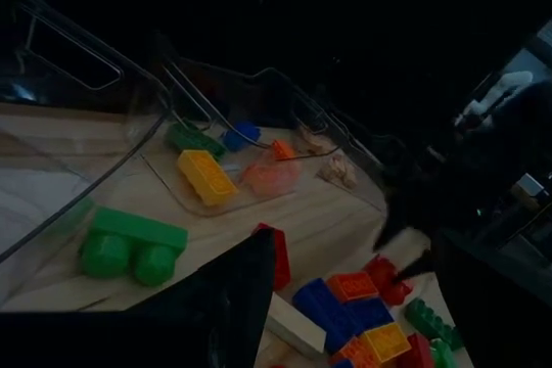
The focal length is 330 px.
Query: If this photo were mirrored left to right, would the small orange brick seen at (383,338) end up on the right half?
Result: no
Query: If a cursor moved straight across the picture from left to right, would it pass the blue block seen at (316,302) before the green brick seen at (184,137)?
Result: no
Query: After the green brick seen at (184,137) and the blue block seen at (316,302) trade places, the blue block seen at (316,302) ends up on which side of where it started in the image, right or left?
Result: left
Query: If this image were a map with north pointing up, which of the small orange brick seen at (383,338) or the green brick seen at (184,137) would lie further north?
Result: the green brick
